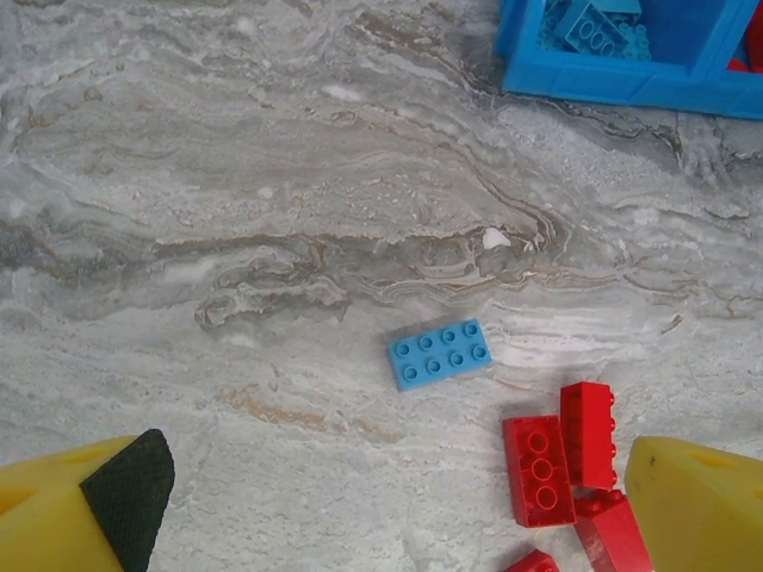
Someone wants to drag the bright blue bin at <695, 36> to the long red lego at <541, 493>. Do they drag it right or left in the picture? Answer: Left.
Is the long red lego at <541, 493> narrow enough for a parallel gripper with a 2 cm stroke? Return a boolean. Answer: False
Toward the bright blue bin at <695, 36>: must the light blue brick at <446, 352> shift left or right in the frame? Answer: Right.
Quick check: is the light blue brick at <446, 352> less than 1.4 cm wide? Return a boolean. Answer: False
In the image, going from the light blue brick at <446, 352> to the bright blue bin at <695, 36>, is the direction up or down? Answer: Up.
in the picture, is the bright blue bin at <695, 36> down or up relative to the long red lego at <541, 493>? Answer: Up.
